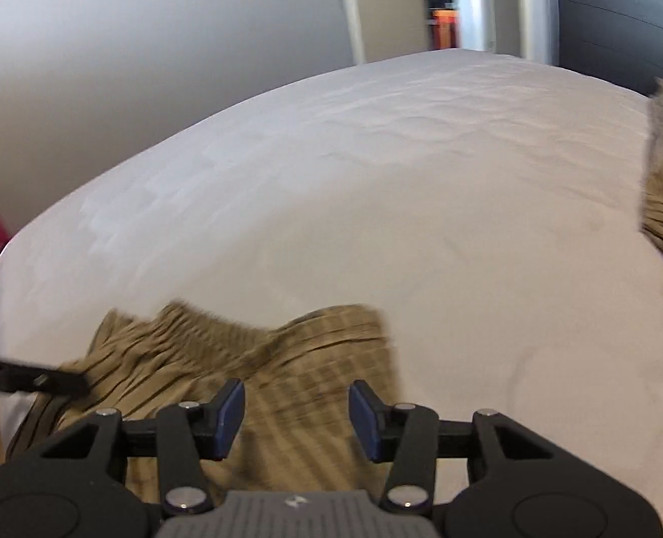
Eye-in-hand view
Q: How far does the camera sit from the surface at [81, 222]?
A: ~0.526 m.
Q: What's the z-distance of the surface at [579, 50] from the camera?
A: ~1.600 m.
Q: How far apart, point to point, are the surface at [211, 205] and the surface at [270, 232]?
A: ~0.122 m.
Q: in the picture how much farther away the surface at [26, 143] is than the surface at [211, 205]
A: ~0.600 m.
